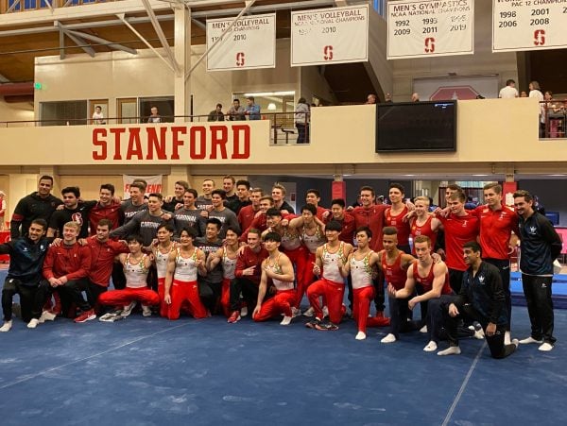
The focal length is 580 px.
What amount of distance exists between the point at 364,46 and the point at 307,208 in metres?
8.37

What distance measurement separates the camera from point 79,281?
24.9 feet

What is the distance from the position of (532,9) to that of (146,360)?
11805 millimetres

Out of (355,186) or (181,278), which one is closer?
(181,278)

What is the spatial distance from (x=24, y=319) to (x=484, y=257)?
5746 mm

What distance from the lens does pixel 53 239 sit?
7863 millimetres

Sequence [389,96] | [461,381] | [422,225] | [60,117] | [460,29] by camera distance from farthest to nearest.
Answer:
[60,117] → [389,96] → [460,29] → [422,225] → [461,381]

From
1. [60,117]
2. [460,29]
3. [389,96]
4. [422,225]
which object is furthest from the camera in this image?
[60,117]

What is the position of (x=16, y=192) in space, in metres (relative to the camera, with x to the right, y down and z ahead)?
(-9.29, -0.72, 20.09)

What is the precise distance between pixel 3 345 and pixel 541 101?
41.1ft

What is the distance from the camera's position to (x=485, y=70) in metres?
18.3

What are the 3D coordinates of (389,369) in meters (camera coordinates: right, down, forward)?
(1.00, 1.47, 5.42)

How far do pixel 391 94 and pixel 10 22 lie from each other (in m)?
12.8

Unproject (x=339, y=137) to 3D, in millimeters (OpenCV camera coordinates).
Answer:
(1513, -2034, 15539)

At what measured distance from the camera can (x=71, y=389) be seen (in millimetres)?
4770

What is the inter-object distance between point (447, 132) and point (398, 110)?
1.35 meters

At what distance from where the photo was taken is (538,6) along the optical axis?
42.6 ft

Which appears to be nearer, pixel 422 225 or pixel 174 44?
pixel 422 225

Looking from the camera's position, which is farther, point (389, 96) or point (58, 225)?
point (389, 96)

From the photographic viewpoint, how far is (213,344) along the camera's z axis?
6352 mm

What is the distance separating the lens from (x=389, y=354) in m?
5.98

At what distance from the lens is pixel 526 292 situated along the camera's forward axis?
635 cm

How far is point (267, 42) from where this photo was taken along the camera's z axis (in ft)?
51.8
